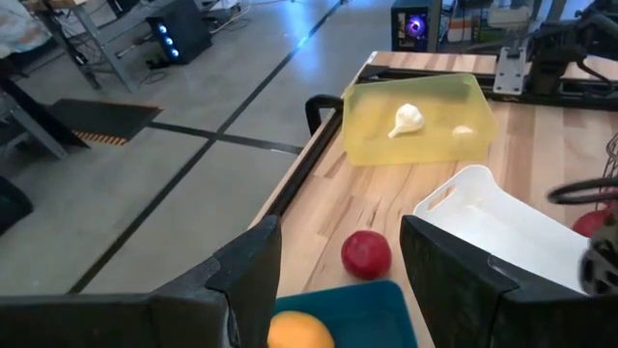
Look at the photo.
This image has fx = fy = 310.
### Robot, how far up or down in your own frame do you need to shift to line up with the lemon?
A correction of 22.7 centimetres down.

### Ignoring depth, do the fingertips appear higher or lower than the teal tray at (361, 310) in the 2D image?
In the 2D image, the fingertips appear higher than the teal tray at (361, 310).

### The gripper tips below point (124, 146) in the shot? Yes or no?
Yes.

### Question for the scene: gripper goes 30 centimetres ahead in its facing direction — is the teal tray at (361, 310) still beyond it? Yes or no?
No.

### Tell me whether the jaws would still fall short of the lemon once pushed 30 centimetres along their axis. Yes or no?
No.

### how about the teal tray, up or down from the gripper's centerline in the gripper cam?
Down, in the image.

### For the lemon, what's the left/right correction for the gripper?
Should be 2.4 centimetres to the left.

